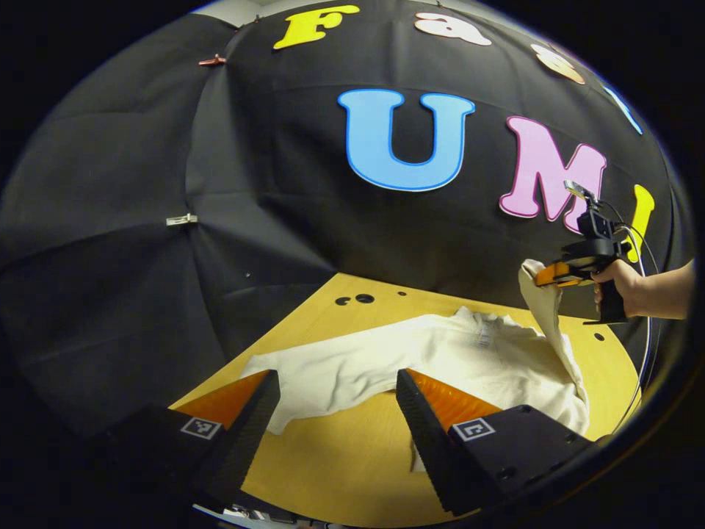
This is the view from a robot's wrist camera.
- Depth of the spot at <352, 425> from the viewer, in inches?
- The spot at <352, 425> appears at a camera distance of 10.4 inches.
- Measure the straight-line distance from the spot at <151, 179> to the spot at <329, 171>. (in inches)
- The spot at <329, 171> lies at a distance from the spot at <151, 179> of about 20.6 inches.
- Let me know the depth of the spot at <329, 171>. (in inches)
- The spot at <329, 171> has a depth from the camera of 23.5 inches.
- Is the distance from the camera to the spot at <374, 425> smaller than the distance from the camera to the spot at <474, 354>?
- yes
- Are the camera and the spot at <151, 179> separated by more than 10 inches?
- yes
- Can you tell how far the spot at <229, 130> is from the camera, in inches?
- From the viewpoint of this photo, the spot at <229, 130> is 21.7 inches away.
- What's the distance between the spot at <166, 250> and the spot at <229, 130>, in inches?
- Between the spot at <166, 250> and the spot at <229, 130>, the distance is 18.1 inches.
